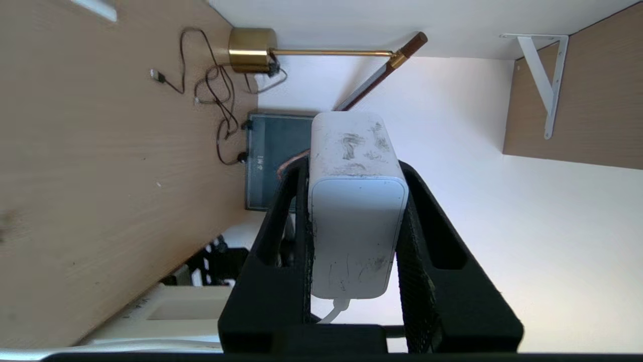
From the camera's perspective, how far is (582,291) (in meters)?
1.054

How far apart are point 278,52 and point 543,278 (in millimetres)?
1076

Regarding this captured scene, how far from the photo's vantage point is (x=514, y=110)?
0.955 m

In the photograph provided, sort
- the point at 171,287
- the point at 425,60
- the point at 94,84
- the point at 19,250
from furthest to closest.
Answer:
the point at 425,60, the point at 171,287, the point at 94,84, the point at 19,250

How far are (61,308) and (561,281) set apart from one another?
1.285m

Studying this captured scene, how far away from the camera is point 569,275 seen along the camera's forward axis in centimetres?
103.9

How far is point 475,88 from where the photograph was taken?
99.6 centimetres

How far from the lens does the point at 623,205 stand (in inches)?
41.40

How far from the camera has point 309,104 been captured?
3.569 feet

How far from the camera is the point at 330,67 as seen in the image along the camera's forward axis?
3.458 ft

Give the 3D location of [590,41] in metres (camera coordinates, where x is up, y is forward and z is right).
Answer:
(0.294, 0.675, 0.563)

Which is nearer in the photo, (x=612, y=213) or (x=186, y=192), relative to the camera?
(x=186, y=192)

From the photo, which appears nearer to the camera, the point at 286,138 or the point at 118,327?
the point at 118,327

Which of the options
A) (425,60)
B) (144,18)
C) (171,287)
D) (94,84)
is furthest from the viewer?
(425,60)

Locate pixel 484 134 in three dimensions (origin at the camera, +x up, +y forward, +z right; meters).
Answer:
(0.151, 1.003, 0.507)

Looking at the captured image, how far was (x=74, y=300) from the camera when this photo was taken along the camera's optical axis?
1.402 ft

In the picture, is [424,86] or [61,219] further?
[424,86]

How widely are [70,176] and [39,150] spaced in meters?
0.050

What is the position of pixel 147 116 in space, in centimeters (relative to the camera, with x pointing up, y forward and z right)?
(11.2, 54.7, -28.6)

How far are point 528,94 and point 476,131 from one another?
0.168m

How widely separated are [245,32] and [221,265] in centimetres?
62.4

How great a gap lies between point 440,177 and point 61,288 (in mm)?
948

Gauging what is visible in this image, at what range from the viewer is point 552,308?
1086 mm
